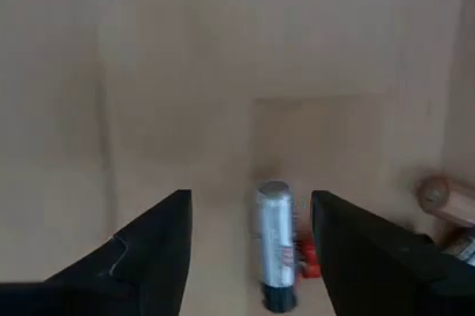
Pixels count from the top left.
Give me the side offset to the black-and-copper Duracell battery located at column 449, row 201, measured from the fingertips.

7.0 cm to the right.

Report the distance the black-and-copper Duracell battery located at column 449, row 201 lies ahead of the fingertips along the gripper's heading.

1.6 cm.

